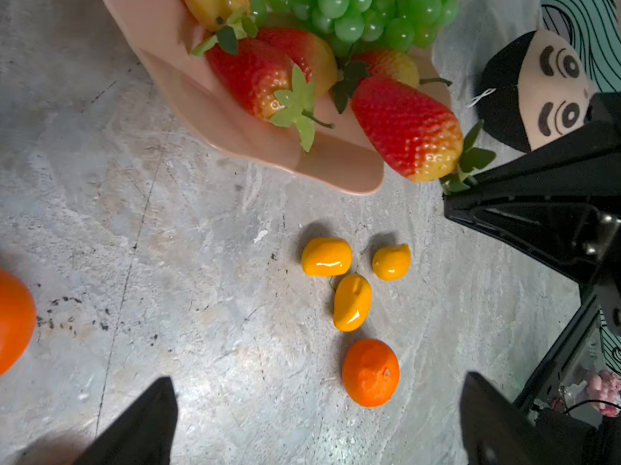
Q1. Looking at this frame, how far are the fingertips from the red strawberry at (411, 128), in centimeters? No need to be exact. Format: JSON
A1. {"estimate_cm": 12}

